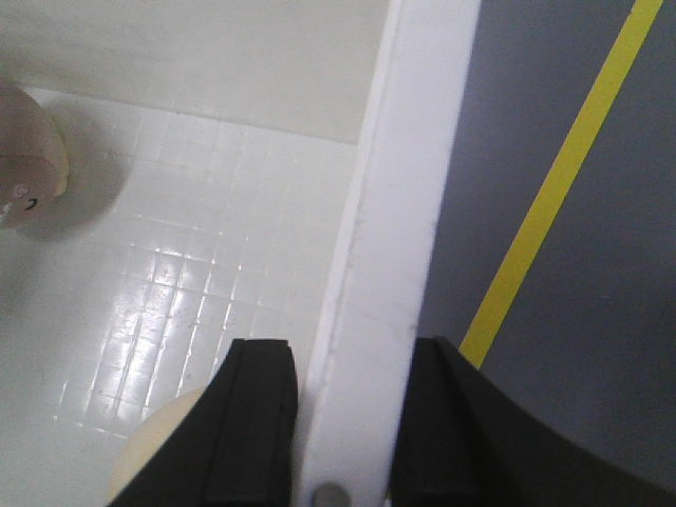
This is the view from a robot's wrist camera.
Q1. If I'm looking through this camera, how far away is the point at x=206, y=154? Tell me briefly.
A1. The distance from the camera to the point at x=206, y=154 is 337mm.

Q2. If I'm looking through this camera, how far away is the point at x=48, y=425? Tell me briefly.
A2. The distance from the camera to the point at x=48, y=425 is 323mm.

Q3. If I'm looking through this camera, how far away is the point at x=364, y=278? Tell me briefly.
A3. The distance from the camera to the point at x=364, y=278 is 94mm.

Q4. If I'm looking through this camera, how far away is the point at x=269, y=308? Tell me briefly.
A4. The distance from the camera to the point at x=269, y=308 is 317mm.

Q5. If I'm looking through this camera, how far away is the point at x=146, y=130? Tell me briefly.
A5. The distance from the camera to the point at x=146, y=130 is 350mm.

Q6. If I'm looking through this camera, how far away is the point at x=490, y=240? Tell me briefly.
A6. The distance from the camera to the point at x=490, y=240 is 1111mm.

